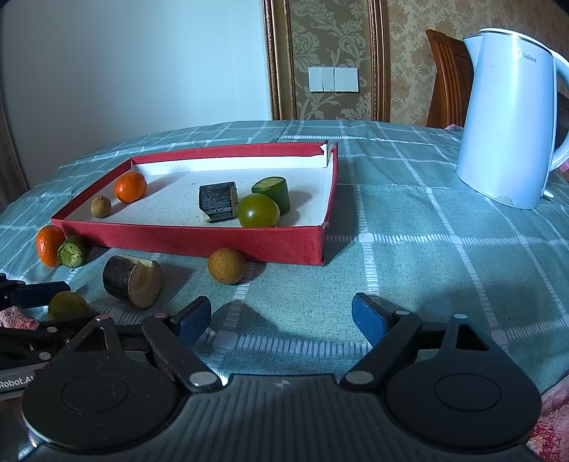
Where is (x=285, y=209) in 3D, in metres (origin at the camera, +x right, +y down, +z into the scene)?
(0.003, -0.026, 0.248)

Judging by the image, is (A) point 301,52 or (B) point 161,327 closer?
(B) point 161,327

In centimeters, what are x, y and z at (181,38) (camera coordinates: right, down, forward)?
(-35.1, -69.0, 68.5)

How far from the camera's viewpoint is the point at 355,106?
0.82 m

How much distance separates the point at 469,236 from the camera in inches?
8.10

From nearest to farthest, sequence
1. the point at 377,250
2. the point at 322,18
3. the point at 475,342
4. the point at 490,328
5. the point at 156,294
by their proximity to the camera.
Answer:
the point at 475,342
the point at 490,328
the point at 156,294
the point at 377,250
the point at 322,18

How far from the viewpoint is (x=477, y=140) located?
26.0 cm

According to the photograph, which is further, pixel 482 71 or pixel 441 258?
pixel 482 71

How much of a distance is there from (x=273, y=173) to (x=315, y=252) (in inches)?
6.72

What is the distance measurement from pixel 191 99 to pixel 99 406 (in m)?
0.99

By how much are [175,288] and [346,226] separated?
15.3cm

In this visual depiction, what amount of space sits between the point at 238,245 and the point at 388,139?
402 mm

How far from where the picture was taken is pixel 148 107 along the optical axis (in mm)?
815

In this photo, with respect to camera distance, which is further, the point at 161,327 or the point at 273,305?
the point at 273,305

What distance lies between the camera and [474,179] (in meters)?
0.28

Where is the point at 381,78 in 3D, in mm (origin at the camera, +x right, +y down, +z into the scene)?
(352, -559, 772)

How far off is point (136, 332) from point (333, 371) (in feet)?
0.32

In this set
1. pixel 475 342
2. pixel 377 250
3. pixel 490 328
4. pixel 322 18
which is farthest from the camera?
pixel 322 18

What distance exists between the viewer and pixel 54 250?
19.6 centimetres

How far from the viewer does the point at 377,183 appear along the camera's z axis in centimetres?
30.0

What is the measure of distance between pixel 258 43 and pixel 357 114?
431 millimetres

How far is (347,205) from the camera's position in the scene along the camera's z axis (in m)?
0.26

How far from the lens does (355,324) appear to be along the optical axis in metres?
0.15
